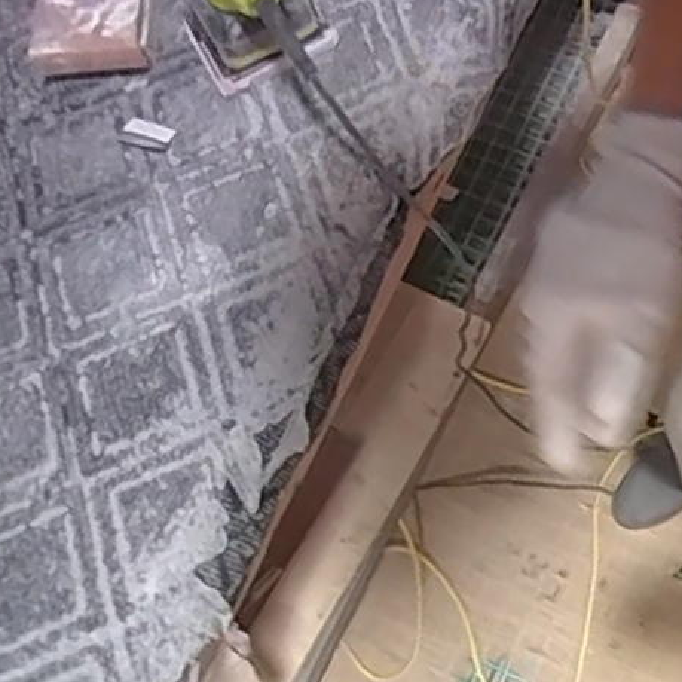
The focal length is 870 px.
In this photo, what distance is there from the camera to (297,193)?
743mm

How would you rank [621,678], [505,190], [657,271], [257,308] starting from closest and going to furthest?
[657,271] < [257,308] < [621,678] < [505,190]

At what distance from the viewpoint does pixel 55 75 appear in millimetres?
843

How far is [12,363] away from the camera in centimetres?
74.4

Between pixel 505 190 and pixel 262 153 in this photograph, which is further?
pixel 505 190

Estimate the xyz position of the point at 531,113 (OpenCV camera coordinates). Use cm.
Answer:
(37.2, -44.2, 165.5)

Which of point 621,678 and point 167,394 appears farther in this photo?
point 621,678

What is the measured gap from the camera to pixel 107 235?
0.772 meters

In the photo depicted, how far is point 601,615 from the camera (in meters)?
1.286

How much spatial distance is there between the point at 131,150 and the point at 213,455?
293mm

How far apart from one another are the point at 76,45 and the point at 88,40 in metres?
0.011

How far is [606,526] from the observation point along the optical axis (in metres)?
1.321

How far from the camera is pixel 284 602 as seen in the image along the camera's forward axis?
4.080ft

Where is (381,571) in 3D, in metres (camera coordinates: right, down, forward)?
(0.067, 0.362, 1.363)

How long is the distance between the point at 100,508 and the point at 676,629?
95.0 cm

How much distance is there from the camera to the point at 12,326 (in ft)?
2.493

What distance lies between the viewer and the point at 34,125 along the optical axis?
0.836m

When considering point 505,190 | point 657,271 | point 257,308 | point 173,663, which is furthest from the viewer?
point 505,190

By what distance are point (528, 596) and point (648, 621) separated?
18.8 centimetres

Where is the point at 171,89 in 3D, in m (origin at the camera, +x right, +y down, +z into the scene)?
(-0.148, -0.226, 0.821)

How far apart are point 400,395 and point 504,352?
225 millimetres

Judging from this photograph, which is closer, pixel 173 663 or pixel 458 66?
pixel 173 663

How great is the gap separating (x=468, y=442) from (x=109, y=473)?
0.812 meters
